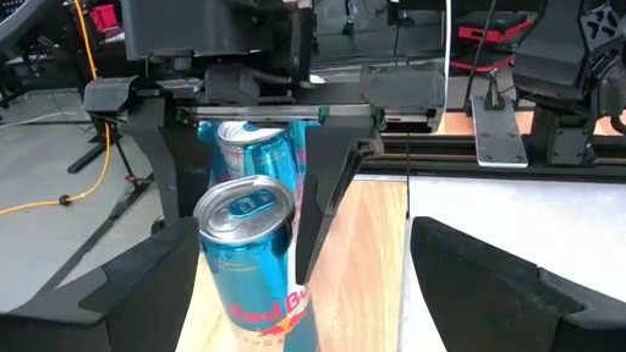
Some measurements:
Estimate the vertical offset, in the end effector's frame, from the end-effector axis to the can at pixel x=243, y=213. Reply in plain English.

Go 3.5 centimeters down.

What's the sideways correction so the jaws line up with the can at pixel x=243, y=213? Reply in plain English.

My estimate is 2.1 centimeters to the left.

